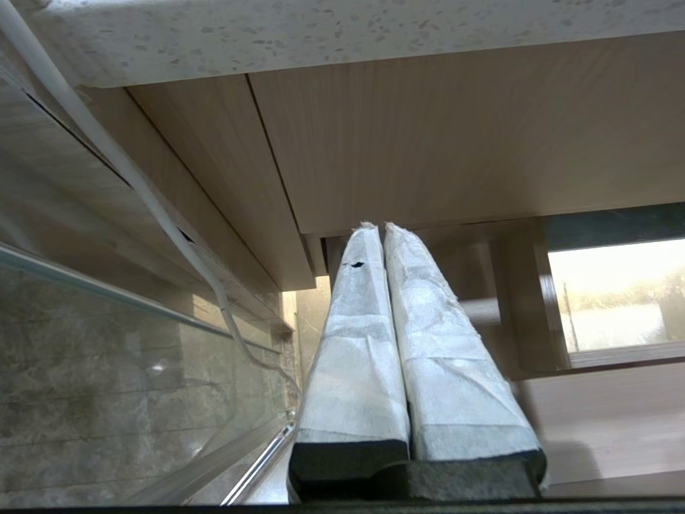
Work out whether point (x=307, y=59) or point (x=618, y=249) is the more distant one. point (x=618, y=249)
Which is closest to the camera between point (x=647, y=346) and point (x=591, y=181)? point (x=591, y=181)
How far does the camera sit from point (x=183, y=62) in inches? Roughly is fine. 7
